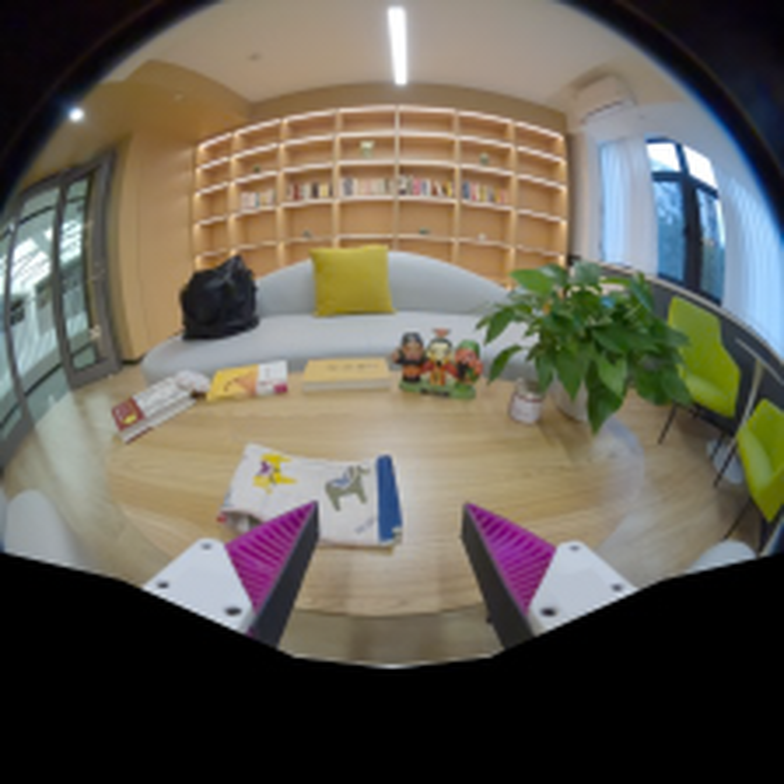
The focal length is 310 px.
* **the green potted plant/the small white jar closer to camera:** the green potted plant
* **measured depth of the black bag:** 111.7 centimeters
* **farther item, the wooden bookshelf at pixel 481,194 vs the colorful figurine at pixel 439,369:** the wooden bookshelf
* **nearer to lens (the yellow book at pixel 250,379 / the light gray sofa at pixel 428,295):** the yellow book
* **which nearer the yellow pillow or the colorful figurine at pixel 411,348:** the colorful figurine
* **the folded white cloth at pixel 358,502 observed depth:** 39.8 centimeters
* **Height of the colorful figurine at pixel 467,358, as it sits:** 10.9 centimeters
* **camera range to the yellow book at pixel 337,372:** 72.4 centimeters
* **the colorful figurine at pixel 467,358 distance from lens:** 64.9 centimeters
